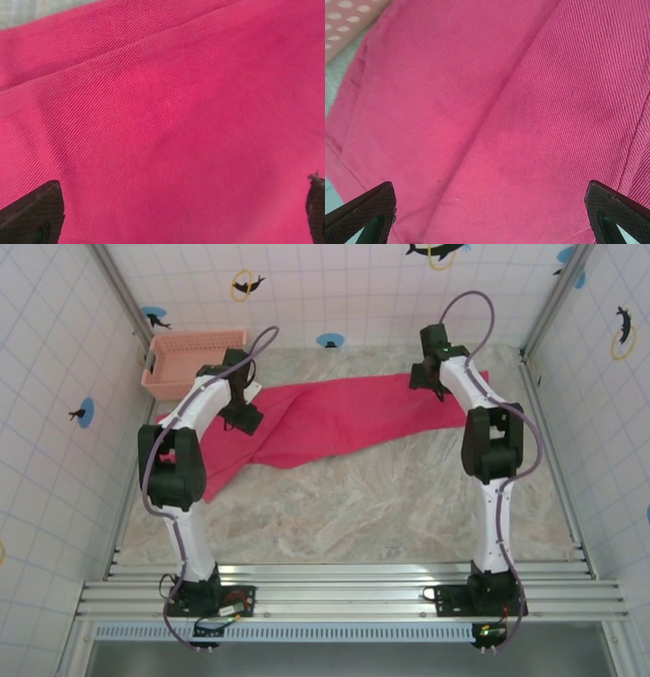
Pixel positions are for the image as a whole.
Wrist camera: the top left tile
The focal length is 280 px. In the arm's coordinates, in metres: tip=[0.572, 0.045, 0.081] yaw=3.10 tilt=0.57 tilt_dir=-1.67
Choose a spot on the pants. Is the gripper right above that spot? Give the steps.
Pants: at (184, 135)
Where the gripper would land: (179, 166)
Gap right in the picture ≈ 0.003 m
Gap up in the picture ≈ 0.017 m
Picture right, in the arm's axes = (cos(yaw), sin(yaw)) = (cos(3.10), sin(3.10)) = (-0.999, 0.042)
Picture up, in the arm's axes = (-sin(yaw), cos(yaw)) = (-0.042, -0.999)
Move = gap right * picture right + gap up * picture up = 0.003 * (-0.999, 0.042) + 0.017 * (-0.042, -0.999) = (-0.004, -0.017) m
New position = tip + move = (0.572, 0.045) + (-0.004, -0.017) = (0.568, 0.028) m
Distance to move = sqrt((-0.004)^2 + (-0.017)^2) = 0.017 m
Lined up (within 0.02 m)? 0.017 < 0.02, so yes
